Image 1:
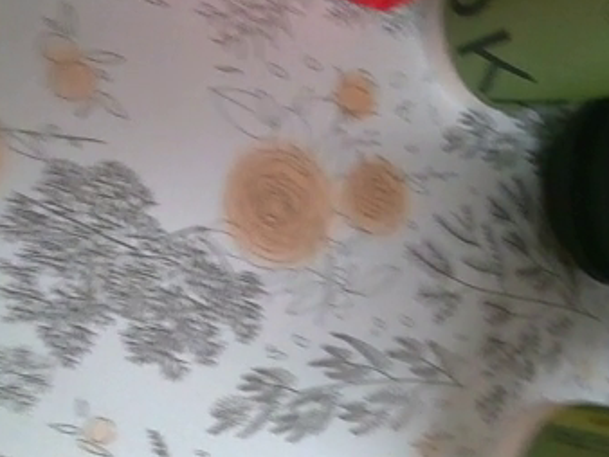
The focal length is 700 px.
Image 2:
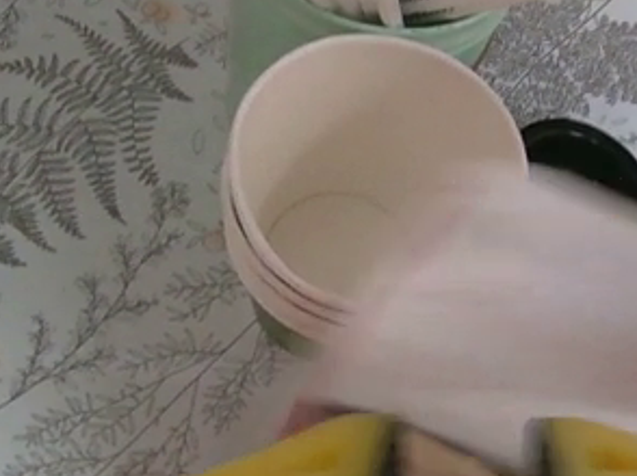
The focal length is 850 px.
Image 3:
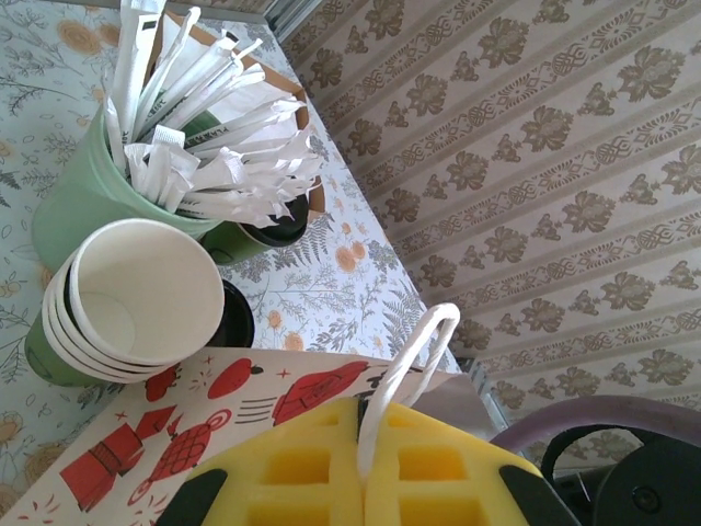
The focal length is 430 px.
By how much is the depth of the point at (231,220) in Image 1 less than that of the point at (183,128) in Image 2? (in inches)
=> 7.1
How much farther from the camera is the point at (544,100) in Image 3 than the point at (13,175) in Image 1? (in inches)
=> 16.6
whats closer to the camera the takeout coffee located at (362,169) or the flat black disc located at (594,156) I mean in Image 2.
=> takeout coffee
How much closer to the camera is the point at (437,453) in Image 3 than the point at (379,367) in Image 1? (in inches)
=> 7.4
